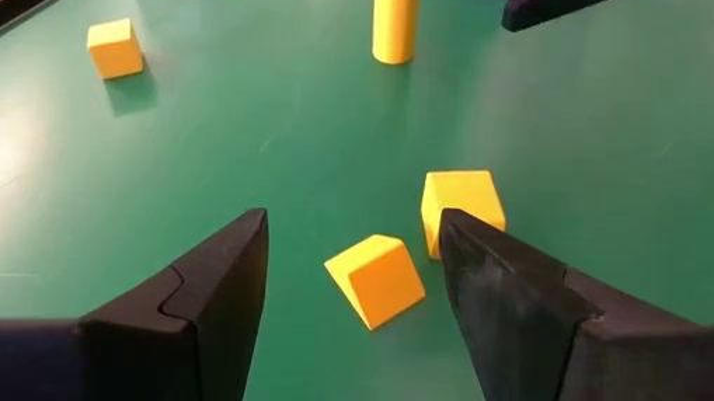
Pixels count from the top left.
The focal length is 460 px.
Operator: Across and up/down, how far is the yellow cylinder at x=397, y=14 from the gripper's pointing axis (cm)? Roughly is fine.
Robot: 4 centimeters right, then 4 centimeters up
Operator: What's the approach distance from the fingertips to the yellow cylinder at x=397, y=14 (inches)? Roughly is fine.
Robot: 9 inches
